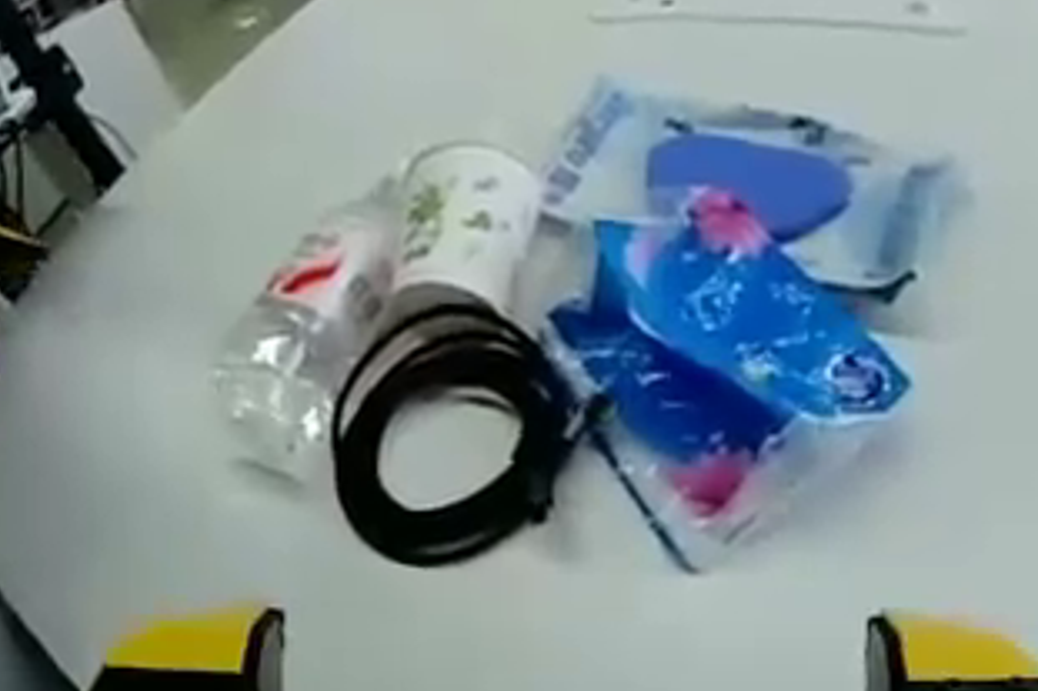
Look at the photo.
Query: I need the width of the paper cup @ (472, 198). Answer in m.
Result: 0.062 metres.
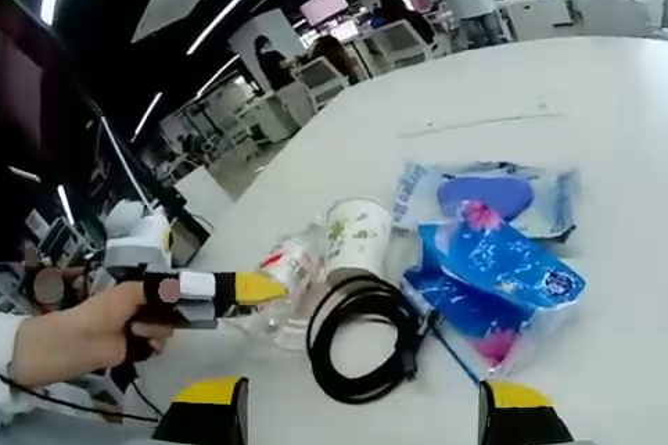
Query: I need the width of the white canister @ (356, 222). Answer in m.
Result: 0.057 metres.
